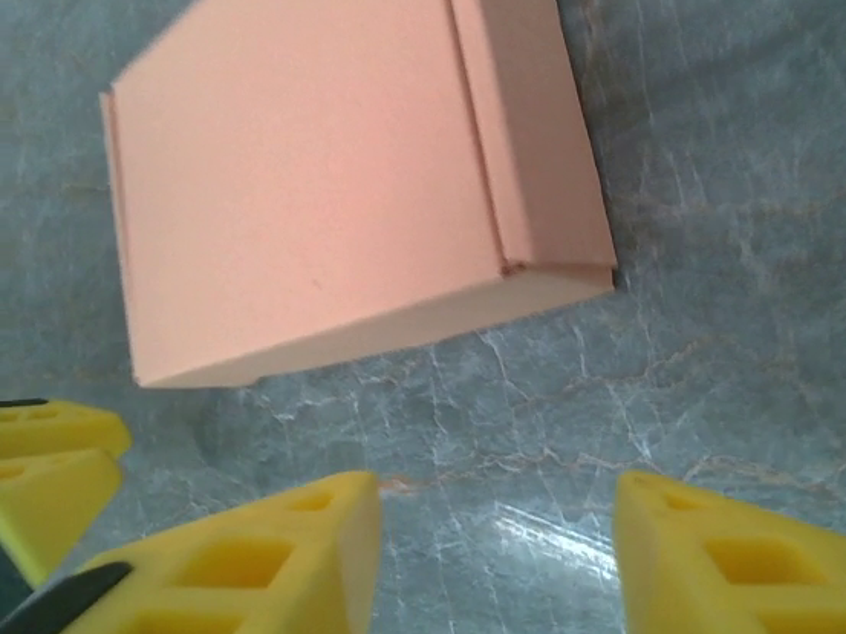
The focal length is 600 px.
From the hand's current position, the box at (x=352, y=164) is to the left.
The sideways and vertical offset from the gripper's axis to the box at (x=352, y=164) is 3.2 centimetres left and 3.7 centimetres up.
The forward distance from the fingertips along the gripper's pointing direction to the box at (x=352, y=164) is 5.9 centimetres.
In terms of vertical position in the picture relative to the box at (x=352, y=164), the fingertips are further down.
